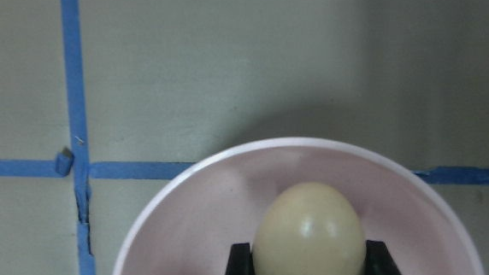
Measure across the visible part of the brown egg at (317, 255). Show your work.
Actual span ~ 4.2 cm
Opposite edges: (252, 255), (364, 255)
Span in the image = 364 - 252 = 112 px
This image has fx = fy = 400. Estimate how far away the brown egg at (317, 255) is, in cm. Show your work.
Depth = focal length * actual span / span in the image = 400 * 4.2 / 112 = 15.0 cm
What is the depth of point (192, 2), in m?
0.223
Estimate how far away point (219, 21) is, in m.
0.224
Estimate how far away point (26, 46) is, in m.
0.230
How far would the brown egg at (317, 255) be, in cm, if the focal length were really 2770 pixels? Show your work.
Depth = focal length * actual span / span in the image = 2770 * 4.2 / 112 = 103.9 cm
